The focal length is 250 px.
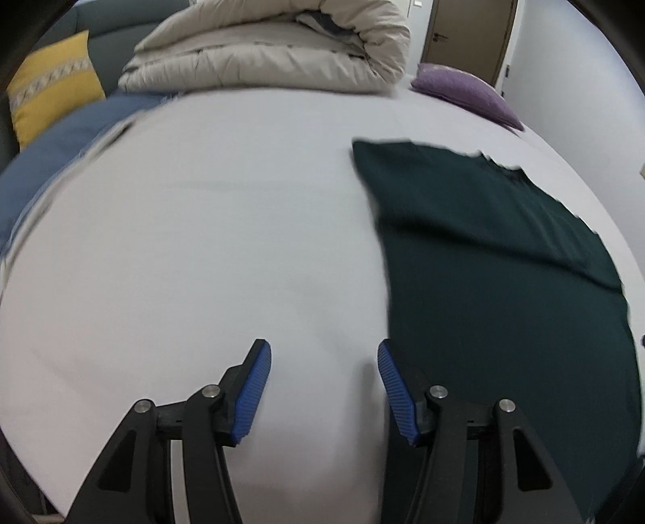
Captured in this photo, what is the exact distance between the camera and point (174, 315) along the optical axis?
0.484ft

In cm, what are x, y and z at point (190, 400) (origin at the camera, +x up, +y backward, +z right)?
(-4.1, -6.8, -4.5)

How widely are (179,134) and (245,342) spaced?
0.39 metres

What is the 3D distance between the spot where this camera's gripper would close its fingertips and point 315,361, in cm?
1.7

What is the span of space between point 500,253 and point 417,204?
0.300 feet

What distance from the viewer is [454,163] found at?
0.27 m

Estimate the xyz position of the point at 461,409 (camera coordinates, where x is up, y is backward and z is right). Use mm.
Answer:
(-42, -62, 45)

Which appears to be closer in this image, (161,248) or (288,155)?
(161,248)

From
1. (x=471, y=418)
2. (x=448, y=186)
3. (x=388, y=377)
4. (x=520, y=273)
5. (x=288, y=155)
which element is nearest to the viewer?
(x=471, y=418)

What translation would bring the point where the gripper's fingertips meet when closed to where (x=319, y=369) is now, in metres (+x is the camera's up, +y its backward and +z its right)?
(-0.018, -0.006, -0.002)

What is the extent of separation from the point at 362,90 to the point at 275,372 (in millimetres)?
600

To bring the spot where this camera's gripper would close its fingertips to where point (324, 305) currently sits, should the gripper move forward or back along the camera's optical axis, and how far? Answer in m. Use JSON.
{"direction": "forward", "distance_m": 0.030}

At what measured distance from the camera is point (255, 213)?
0.673 feet

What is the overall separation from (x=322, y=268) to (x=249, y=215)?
8.4 cm

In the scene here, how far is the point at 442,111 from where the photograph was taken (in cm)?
48.7

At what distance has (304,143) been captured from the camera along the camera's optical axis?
28.6 cm

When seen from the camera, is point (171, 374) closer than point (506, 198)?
Yes

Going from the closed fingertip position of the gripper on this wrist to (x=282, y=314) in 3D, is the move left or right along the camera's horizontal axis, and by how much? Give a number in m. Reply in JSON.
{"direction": "left", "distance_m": 0.025}

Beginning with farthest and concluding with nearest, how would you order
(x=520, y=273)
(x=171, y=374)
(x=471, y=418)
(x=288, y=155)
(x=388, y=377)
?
(x=288, y=155) → (x=520, y=273) → (x=171, y=374) → (x=388, y=377) → (x=471, y=418)

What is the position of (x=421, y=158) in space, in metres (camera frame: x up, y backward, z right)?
(0.147, -0.260, 0.121)

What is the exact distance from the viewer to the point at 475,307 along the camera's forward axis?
0.15 m

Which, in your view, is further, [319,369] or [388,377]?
[319,369]

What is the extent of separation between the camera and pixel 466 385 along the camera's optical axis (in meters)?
0.12

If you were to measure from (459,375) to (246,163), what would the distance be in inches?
11.29

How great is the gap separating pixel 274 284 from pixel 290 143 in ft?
0.70

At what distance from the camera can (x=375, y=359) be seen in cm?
14.2

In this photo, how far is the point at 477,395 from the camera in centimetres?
11.6
